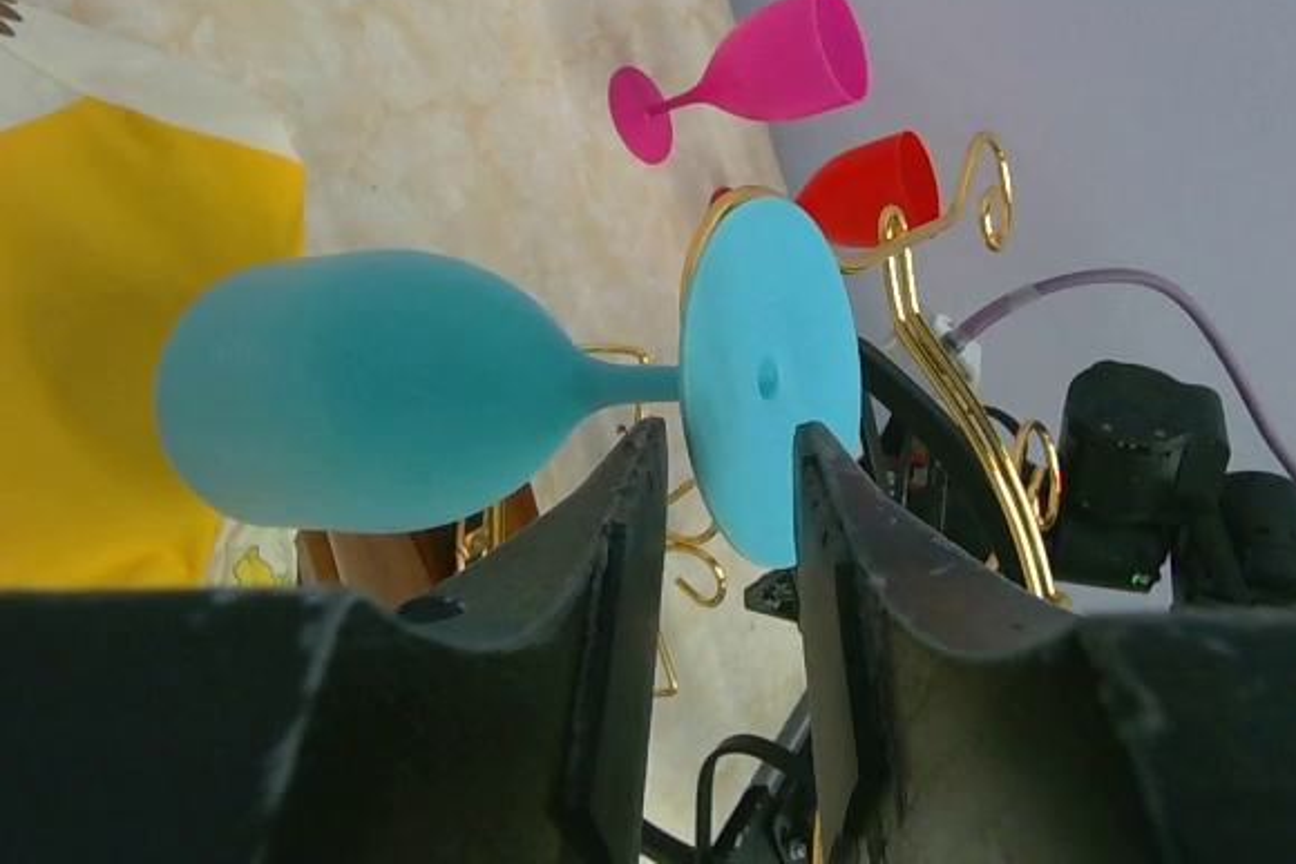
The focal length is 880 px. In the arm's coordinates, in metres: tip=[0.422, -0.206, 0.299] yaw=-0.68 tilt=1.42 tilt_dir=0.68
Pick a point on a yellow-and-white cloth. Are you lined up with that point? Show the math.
Yellow-and-white cloth: pixel (150, 181)
Going straight down, the gripper lands at: (723, 443)
Offset right in the picture ≈ -0.040 m
Offset up in the picture ≈ 0.115 m
Picture right, in the arm's axes = (cos(yaw), sin(yaw)) = (cos(-0.68), sin(-0.68)) = (0.778, -0.629)
Picture up, in the arm's axes = (-sin(yaw), cos(yaw)) = (0.629, 0.778)
Move = offset right × picture right + offset up × picture up = -0.040 × (0.778, -0.629) + 0.115 × (0.629, 0.778) = (0.041, 0.115) m
Goal = tip + move = (0.422, -0.206) + (0.041, 0.115) = (0.463, -0.091) m
Distance to move = √(0.041² + 0.115²) = 0.122 m
Lined up (within 0.02 m)? 0.122 ≥ 0.02, so no
